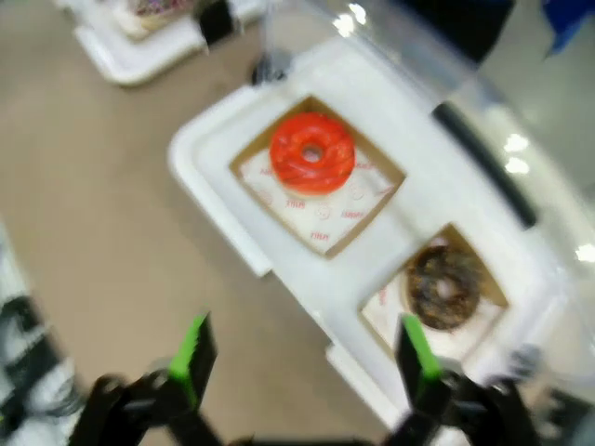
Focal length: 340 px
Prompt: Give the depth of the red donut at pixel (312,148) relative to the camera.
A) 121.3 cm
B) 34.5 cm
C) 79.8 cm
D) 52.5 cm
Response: B

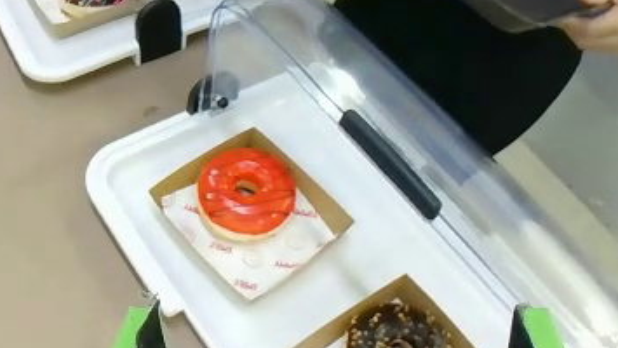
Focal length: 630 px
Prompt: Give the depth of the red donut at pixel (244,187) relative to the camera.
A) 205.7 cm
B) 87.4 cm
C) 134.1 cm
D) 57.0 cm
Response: D

